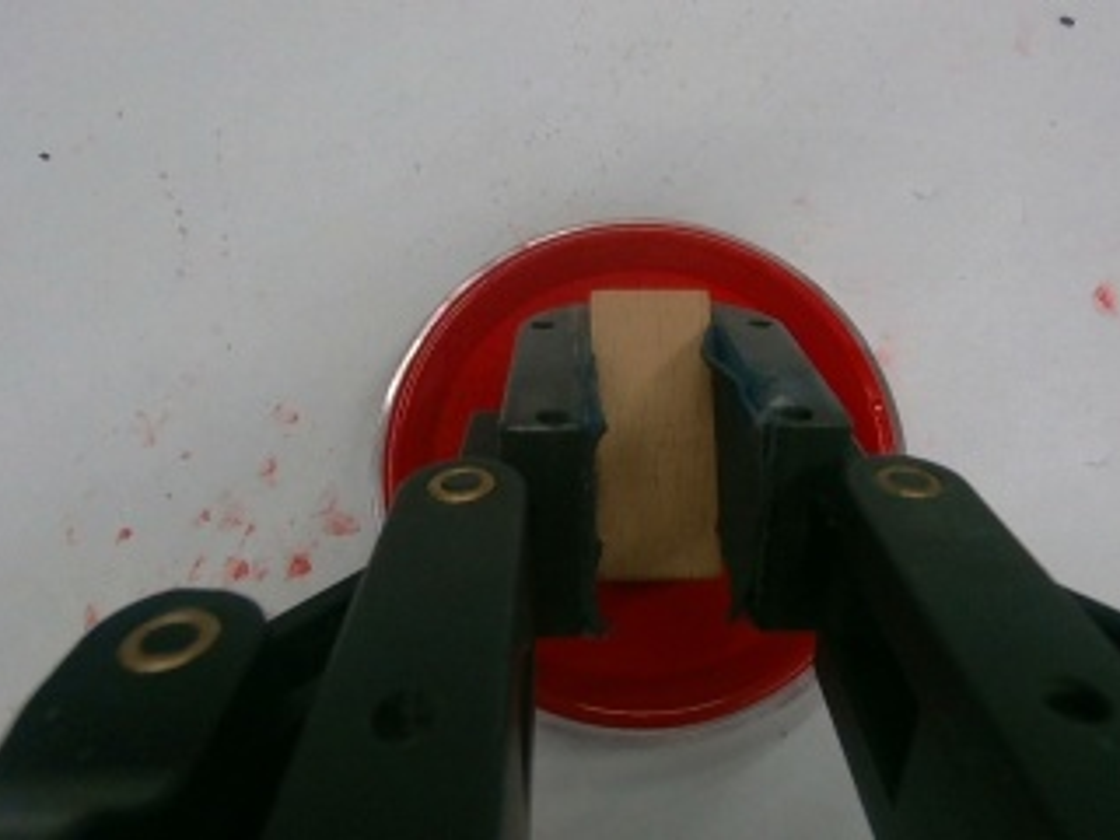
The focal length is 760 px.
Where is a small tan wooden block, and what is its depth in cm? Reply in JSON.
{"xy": [652, 456], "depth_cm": 9.9}
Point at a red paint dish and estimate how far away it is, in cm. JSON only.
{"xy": [680, 666], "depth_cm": 10.6}
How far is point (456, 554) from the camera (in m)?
0.067
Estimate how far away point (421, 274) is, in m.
0.135
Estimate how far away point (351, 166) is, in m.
0.140
